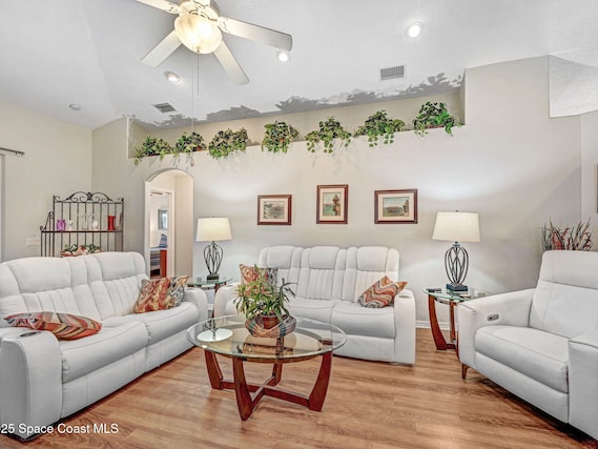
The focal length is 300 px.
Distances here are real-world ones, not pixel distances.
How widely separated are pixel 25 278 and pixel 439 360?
3.58 metres

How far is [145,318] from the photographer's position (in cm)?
272

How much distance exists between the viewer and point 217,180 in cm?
463

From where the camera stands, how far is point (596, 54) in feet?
9.56

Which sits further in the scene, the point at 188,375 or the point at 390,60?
the point at 390,60

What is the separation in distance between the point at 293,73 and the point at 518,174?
117 inches

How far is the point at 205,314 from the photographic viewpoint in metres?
3.35

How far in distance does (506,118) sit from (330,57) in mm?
2172

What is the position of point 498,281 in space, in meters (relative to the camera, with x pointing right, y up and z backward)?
(2.34, -0.66, -3.36)

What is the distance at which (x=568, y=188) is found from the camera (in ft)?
10.2

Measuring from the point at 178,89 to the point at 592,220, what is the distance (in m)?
5.39

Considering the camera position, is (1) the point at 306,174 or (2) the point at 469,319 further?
(1) the point at 306,174

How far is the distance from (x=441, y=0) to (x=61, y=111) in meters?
5.35

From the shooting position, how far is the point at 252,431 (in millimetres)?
1846

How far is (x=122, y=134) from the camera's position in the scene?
5.17 meters

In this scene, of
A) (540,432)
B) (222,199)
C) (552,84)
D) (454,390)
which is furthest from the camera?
(222,199)

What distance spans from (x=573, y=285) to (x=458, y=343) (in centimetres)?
100

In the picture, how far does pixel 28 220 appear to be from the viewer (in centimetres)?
449

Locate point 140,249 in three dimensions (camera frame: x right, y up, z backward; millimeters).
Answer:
(-2629, -419, -5083)

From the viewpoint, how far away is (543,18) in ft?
9.25

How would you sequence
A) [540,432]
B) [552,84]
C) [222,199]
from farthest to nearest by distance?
[222,199]
[552,84]
[540,432]

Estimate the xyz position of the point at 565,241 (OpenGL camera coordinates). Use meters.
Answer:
(2.85, -0.18, -3.04)

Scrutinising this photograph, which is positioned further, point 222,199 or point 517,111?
point 222,199
